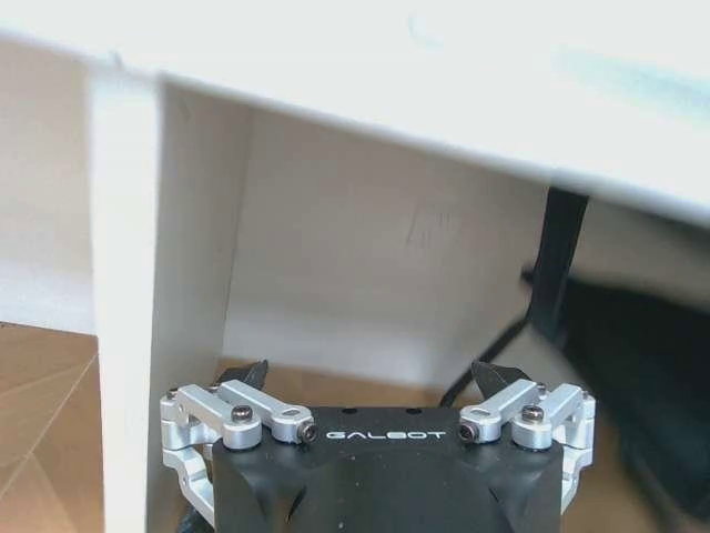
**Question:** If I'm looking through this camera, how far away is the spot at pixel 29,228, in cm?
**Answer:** 73.9

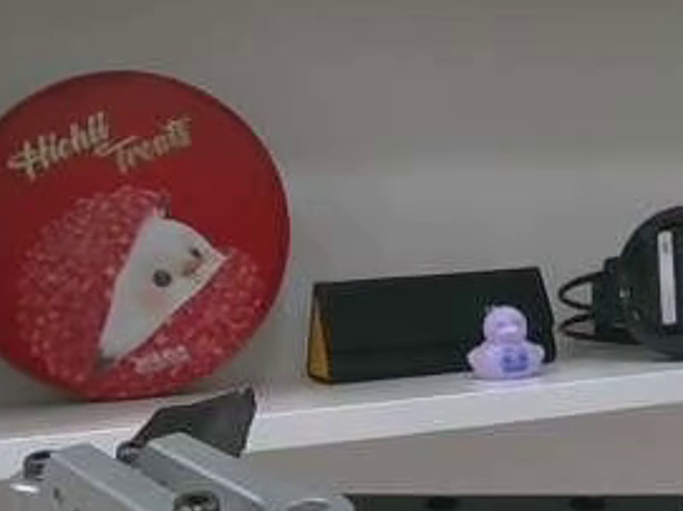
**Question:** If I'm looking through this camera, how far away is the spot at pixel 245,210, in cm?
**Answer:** 67.5

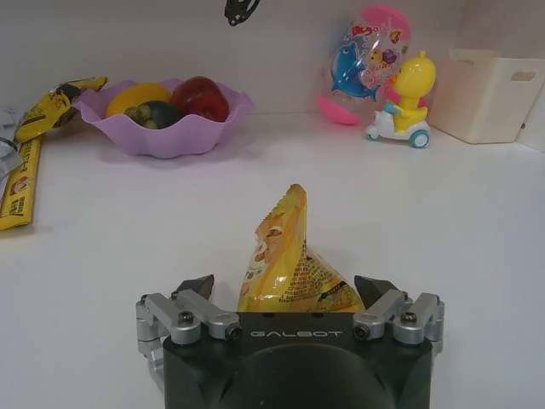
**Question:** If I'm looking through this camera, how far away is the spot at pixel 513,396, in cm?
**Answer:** 16.8

